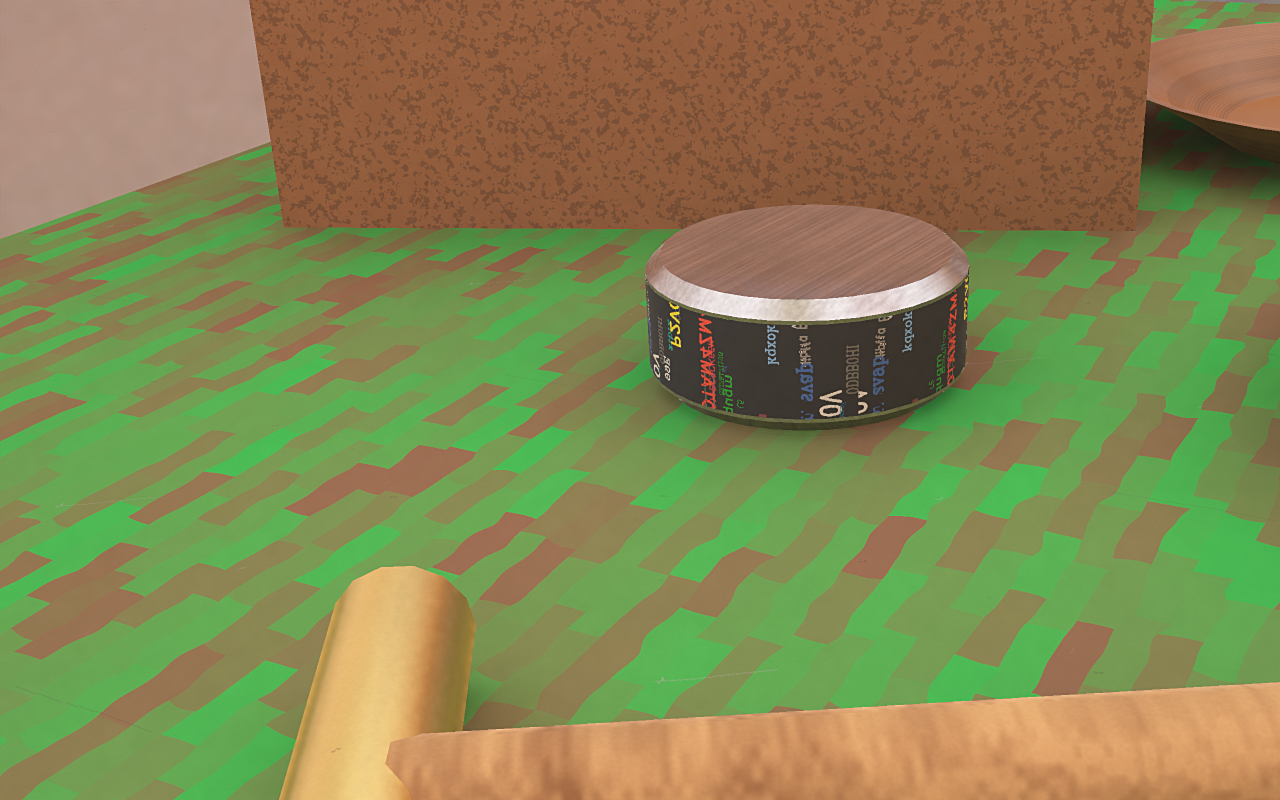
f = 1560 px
- pixel 481,670 z distance from camera: 30 centimeters.
- pixel 502,133 z distance from camera: 54 centimeters.
- pixel 232,634 z distance from camera: 32 centimeters.
- the can seen at 807,316 z distance from camera: 38 centimeters.
- pixel 861,700 z distance from camera: 29 centimeters.
- pixel 868,9 z distance from camera: 50 centimeters.
- camera depth of pixel 813,769: 23 centimeters.
- pixel 1059,738 observed depth: 23 centimeters.
